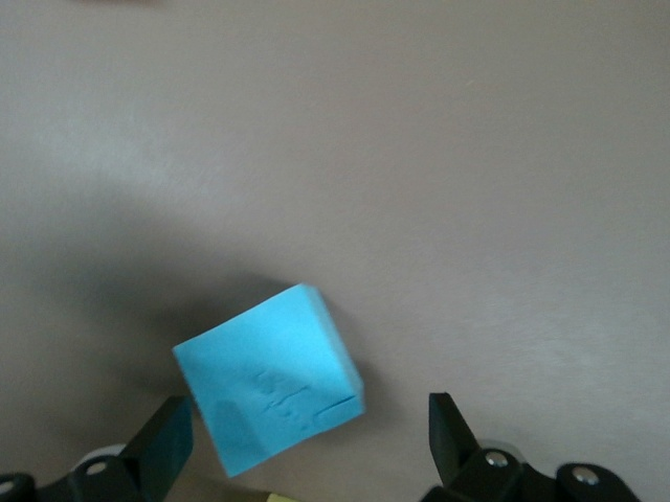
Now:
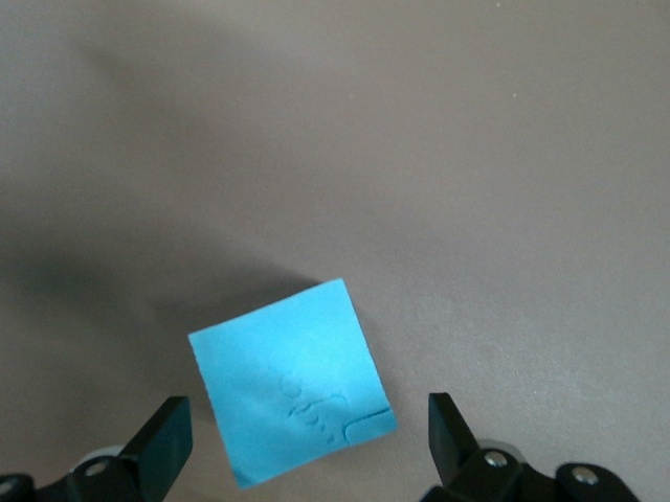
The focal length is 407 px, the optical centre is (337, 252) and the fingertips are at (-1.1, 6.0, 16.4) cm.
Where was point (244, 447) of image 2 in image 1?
[229, 440]
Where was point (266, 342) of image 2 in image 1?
[241, 346]
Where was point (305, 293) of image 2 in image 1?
[272, 299]
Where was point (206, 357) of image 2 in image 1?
[190, 364]
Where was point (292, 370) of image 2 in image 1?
[266, 369]
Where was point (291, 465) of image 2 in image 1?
[269, 454]
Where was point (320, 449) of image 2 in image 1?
[295, 437]
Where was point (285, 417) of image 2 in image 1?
[262, 412]
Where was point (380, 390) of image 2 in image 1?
[345, 380]
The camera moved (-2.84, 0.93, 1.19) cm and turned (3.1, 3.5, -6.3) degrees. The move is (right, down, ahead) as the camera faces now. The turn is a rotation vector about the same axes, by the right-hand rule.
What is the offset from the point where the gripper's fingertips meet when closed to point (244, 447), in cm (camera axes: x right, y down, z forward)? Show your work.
In image 1: (229, 440)
Lens distortion: small
Corrected for the turn = (229, 440) rotated by (-3.1, -3.5, 6.3) degrees = (176, 456)
Disparity in x = 176 - 244 = -68 px
Pixels from centre = 176 - 337 = -161 px
Depth = (focal length * move right - pixels from centre * move ahead) / disparity = (407 * (-2.84) - (-161) * 1.19) / (-68) = (-1155.88 - (-191.59)) / (-68) = -964.29 / (-68) = 14.2 cm
Right of the camera = (x - centre x) * depth / focal length = (244 - 337) * 14.2 / 407 = -3.2 cm
Down from the camera = (y - centre y) * depth / focal length = (447 - 252) * 14.2 / 407 = 6.8 cm
From the fingertips = (right, down, depth) - fingertips = (-3.2, 6.8, 14.2) - (-1.1, 6.0, 16.4) = (-2.1, 0.8, -2.2) cm
Between the fingers? maybe
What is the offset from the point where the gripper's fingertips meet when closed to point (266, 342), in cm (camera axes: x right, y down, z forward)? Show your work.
In image 1: (241, 346)
Lens distortion: small
Corrected for the turn = (241, 346) rotated by (-3.1, -3.5, 6.3) degrees = (202, 358)
Disparity in x = 202 - 266 = -64 px
Pixels from centre = 202 - 337 = -135 px
Depth = (focal length * move right - pixels from centre * move ahead) / disparity = (407 * (-2.84) - (-135) * 1.19) / (-64) = (-1155.88 - (-160.65)) / (-64) = -995.23 / (-64) = 15.6 cm
Right of the camera = (x - centre x) * depth / focal length = (266 - 337) * 15.6 / 407 = -2.7 cm
Down from the camera = (y - centre y) * depth / focal length = (342 - 252) * 15.6 / 407 = 3.4 cm
From the fingertips = (right, down, depth) - fingertips = (-2.7, 3.4, 15.6) - (-1.1, 6.0, 16.4) = (-1.6, -2.6, -0.8) cm
Between the fingers? no
